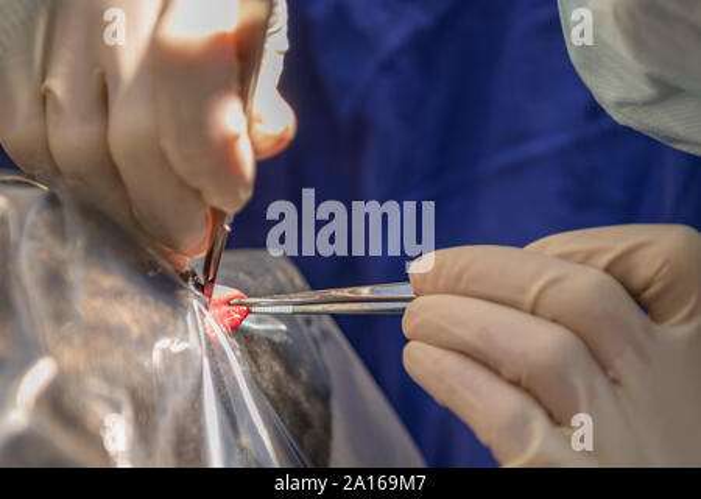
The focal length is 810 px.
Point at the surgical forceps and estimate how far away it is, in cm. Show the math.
Pixel: (335, 301)
Edge pixels: (229, 304), (415, 297)
Apparent size = √((415 − 229)² + (304 − 297)²) = 186 px
True size ≈ 6.0 cm
Distance = focal length × true size ÷ apparent size = 810 × 6.0 ÷ 186 = 26.1 cm
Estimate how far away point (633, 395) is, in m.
0.234
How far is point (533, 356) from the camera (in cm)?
23.1
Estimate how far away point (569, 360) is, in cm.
23.0
